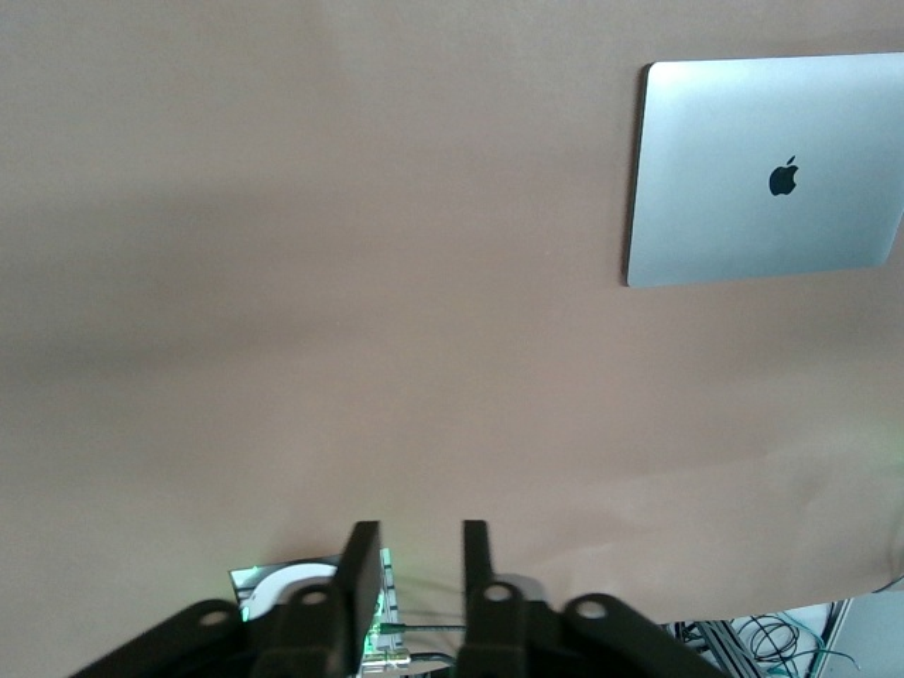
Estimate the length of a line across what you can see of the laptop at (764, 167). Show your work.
Real size ≈ 21.6 cm
Endpoints: (760, 59), (769, 275)
Apparent size = sqrt((769 - 760)^2 + (275 - 59)^2) = 216 px
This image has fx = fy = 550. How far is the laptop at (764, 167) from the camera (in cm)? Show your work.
Distance from the camera = focal length * real size / apparent size = 550 * 21.6 / 216 = 55.0 cm
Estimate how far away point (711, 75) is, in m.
0.49
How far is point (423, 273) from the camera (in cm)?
53.5
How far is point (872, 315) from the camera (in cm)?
64.0
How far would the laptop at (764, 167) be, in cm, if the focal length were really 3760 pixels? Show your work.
Distance from the camera = focal length * real size / apparent size = 3760 * 21.6 / 216 = 376.0 cm
